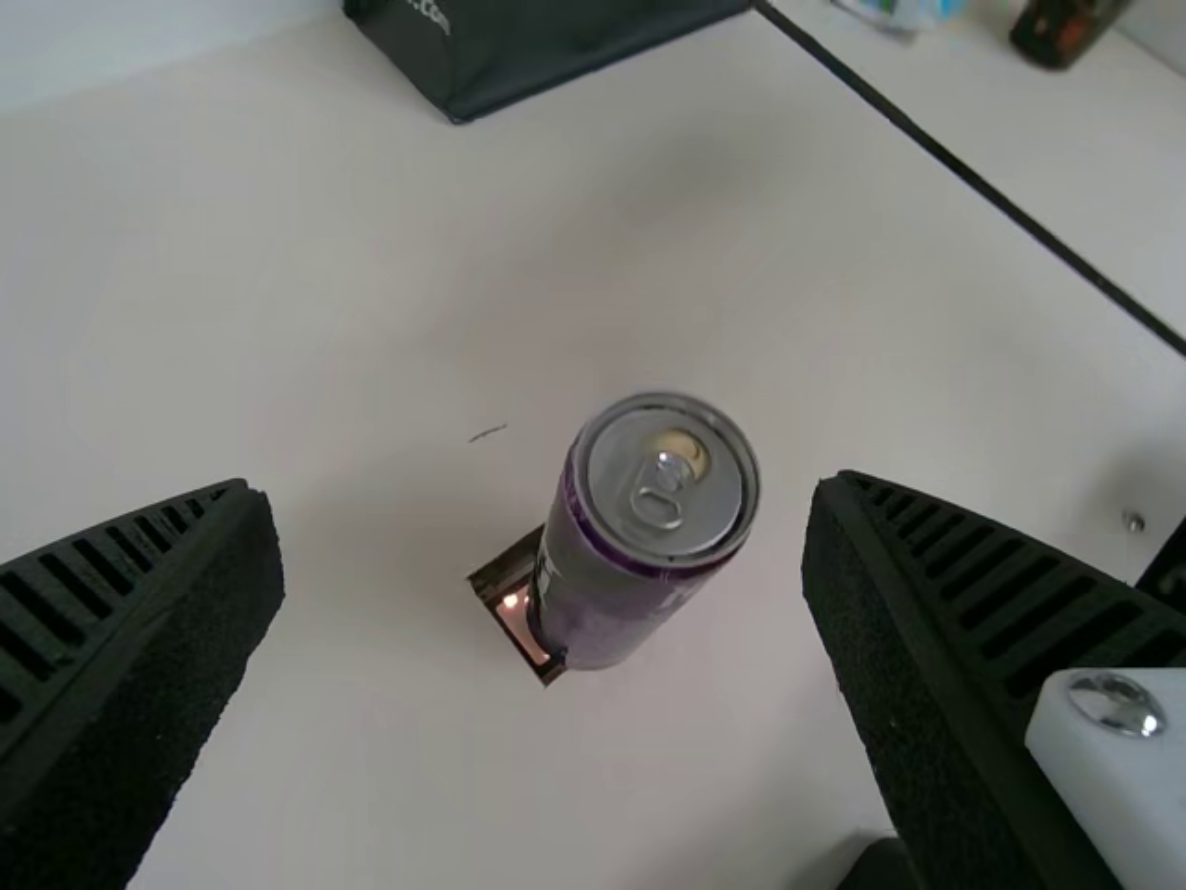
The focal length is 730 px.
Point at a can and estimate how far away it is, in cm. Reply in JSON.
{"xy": [643, 531], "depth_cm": 19.5}
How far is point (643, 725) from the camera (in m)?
0.31
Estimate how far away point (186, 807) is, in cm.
27.2
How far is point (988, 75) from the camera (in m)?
0.58
